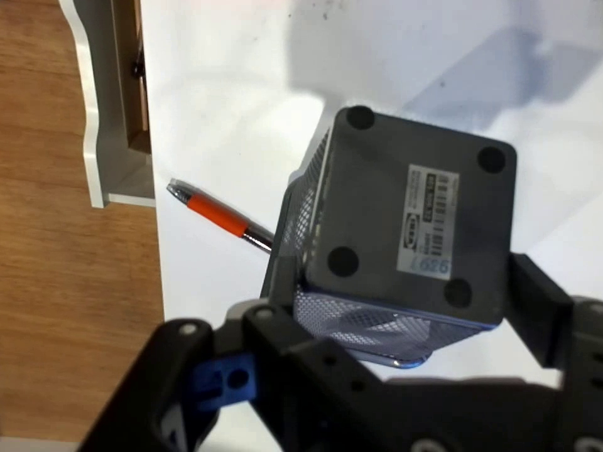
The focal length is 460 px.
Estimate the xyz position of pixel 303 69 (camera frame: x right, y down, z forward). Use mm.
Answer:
(1, -85, 250)

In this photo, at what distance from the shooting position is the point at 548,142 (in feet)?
0.821

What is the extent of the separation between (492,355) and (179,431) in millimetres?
287

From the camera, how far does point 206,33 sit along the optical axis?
24.8 centimetres

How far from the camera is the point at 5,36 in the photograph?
3.413 feet

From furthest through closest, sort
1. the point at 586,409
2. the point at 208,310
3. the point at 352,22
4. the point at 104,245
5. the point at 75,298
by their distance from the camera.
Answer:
the point at 75,298
the point at 104,245
the point at 208,310
the point at 352,22
the point at 586,409

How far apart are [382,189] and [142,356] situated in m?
0.089

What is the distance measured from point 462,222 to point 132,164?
2.026 feet

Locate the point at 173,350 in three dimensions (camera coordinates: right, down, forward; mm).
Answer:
(-29, 28, 105)

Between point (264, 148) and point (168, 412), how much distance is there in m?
0.204

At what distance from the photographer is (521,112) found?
0.804ft

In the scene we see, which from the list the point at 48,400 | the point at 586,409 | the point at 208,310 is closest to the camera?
the point at 586,409

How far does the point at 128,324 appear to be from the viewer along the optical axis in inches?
55.70

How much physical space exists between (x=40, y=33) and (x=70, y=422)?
1.324 metres

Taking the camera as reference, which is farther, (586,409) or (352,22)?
(352,22)

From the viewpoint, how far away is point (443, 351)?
1.086ft

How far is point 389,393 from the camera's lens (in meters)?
0.084

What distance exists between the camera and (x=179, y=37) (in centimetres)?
25.1

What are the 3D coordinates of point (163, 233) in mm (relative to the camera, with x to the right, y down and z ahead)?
(-93, 5, 315)

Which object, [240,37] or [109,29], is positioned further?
[109,29]

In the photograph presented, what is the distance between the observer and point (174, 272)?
0.330 meters

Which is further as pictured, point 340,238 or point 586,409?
point 340,238

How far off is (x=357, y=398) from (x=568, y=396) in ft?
0.121
